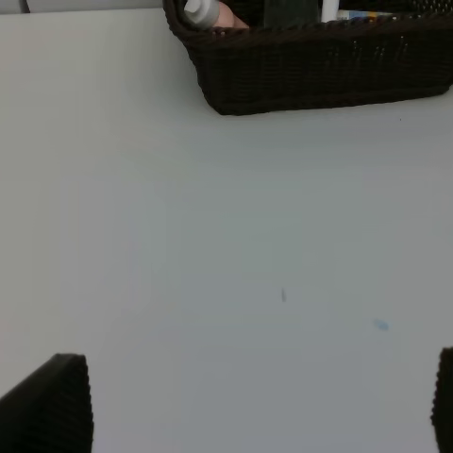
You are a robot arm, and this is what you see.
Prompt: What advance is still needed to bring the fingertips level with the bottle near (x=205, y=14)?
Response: around 34.6cm

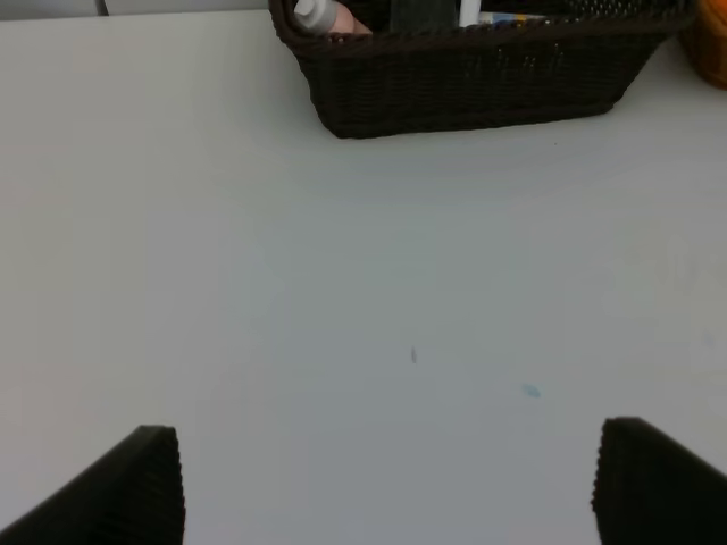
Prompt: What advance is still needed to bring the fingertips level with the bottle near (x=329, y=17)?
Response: around 34.9cm

